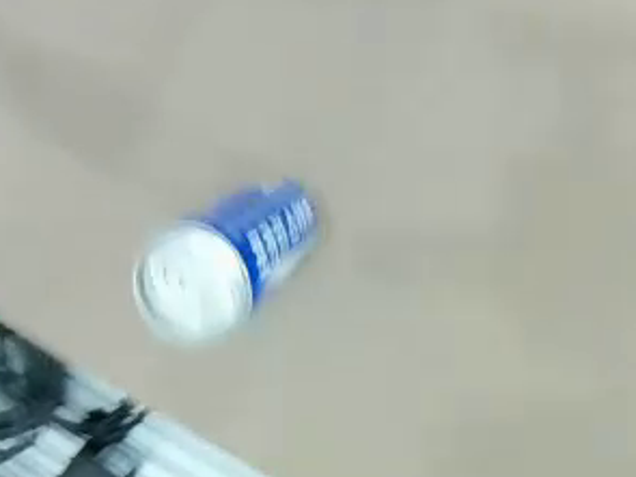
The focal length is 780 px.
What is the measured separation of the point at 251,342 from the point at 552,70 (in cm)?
23.5

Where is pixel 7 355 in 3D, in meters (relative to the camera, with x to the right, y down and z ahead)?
(-0.275, 0.098, 0.637)

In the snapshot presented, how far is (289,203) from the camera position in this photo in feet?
1.31

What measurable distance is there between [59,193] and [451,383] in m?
0.27

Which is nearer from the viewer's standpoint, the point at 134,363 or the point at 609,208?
the point at 609,208

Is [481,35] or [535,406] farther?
[535,406]

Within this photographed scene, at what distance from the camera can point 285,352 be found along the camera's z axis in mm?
458

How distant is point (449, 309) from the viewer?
432 mm

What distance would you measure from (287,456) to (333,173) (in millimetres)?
183

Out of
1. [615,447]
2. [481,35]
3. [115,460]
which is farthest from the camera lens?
[115,460]

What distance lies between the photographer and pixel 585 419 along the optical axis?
0.43 metres

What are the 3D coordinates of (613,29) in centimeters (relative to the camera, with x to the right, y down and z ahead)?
(15.4, -11.3, 37.7)

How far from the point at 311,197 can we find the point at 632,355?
205 mm

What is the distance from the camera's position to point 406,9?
396mm

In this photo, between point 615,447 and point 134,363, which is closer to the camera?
point 615,447

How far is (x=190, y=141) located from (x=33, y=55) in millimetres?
116

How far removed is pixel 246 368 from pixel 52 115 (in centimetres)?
19.7

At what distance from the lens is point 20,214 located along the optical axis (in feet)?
1.55

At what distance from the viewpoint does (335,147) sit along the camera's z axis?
423 mm

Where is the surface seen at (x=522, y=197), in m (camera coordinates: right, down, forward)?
(0.111, -0.024, 0.408)

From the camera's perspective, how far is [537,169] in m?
0.40

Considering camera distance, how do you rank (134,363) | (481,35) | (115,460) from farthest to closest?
(115,460), (134,363), (481,35)

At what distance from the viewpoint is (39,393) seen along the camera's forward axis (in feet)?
2.13
